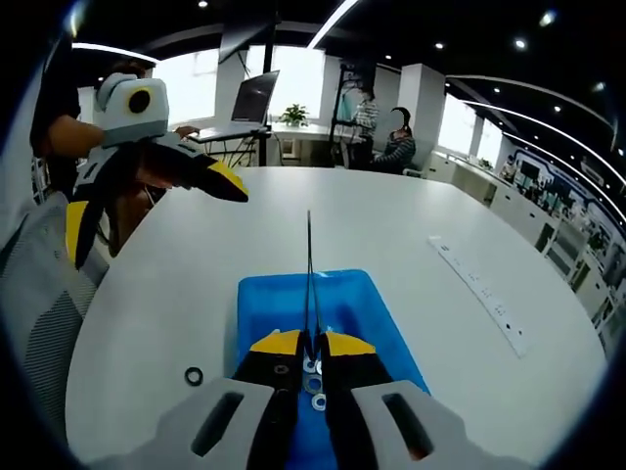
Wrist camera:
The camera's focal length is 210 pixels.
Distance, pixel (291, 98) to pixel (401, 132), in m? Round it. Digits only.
2.68

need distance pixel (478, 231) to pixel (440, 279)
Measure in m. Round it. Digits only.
0.33

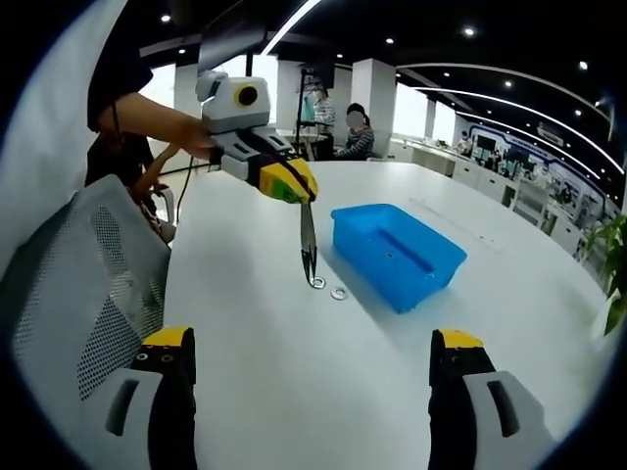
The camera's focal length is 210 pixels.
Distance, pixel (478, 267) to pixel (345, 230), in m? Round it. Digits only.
0.25

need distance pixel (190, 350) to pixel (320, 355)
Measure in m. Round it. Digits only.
0.12

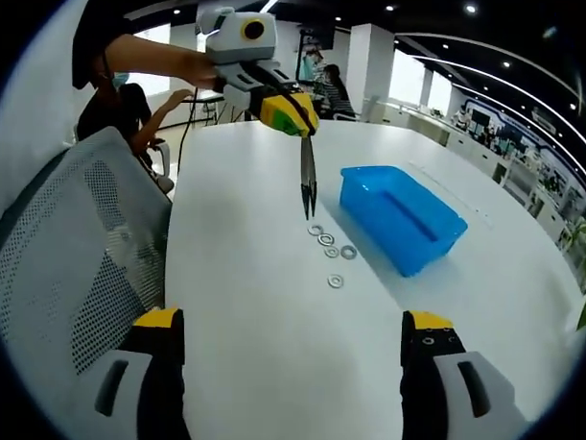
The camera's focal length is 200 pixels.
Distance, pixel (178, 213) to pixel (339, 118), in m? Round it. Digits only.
2.17

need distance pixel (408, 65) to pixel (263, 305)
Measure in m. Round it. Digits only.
5.83

